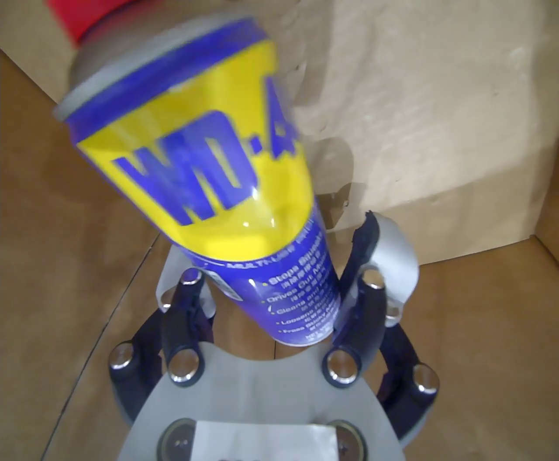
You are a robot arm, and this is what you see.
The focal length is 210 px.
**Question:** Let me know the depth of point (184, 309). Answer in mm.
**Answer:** Around 77 millimetres.

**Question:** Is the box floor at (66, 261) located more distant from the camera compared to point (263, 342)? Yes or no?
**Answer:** no

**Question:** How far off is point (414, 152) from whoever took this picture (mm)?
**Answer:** 99 millimetres.

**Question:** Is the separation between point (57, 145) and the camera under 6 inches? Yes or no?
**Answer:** yes

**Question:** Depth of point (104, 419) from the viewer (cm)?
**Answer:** 7.5 centimetres or so.

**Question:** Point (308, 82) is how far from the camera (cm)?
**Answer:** Point (308, 82) sits about 8.4 centimetres away.

